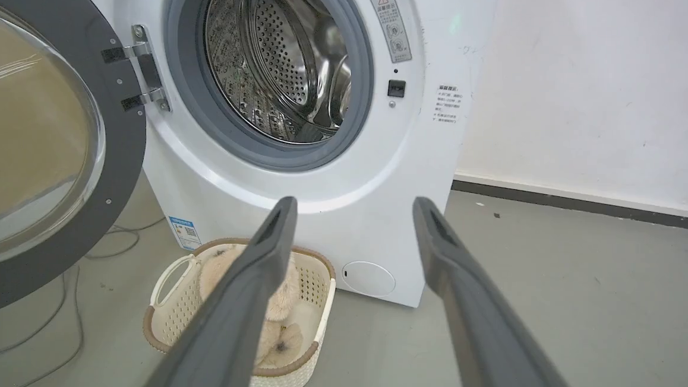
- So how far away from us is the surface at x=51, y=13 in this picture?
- 33.6 centimeters.
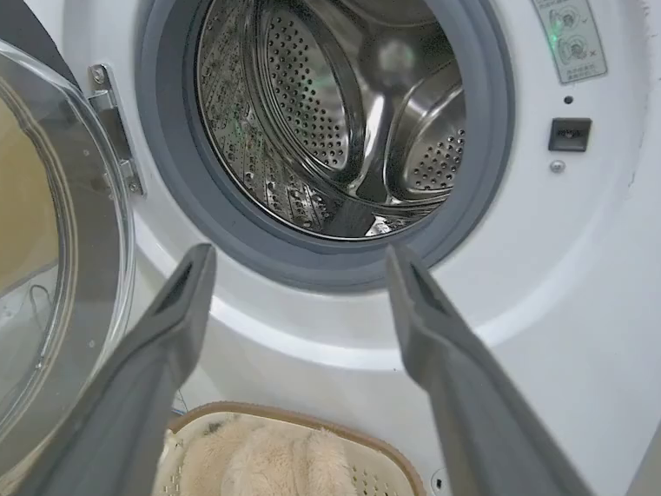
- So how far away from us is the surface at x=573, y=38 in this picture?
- 25.6 centimeters.
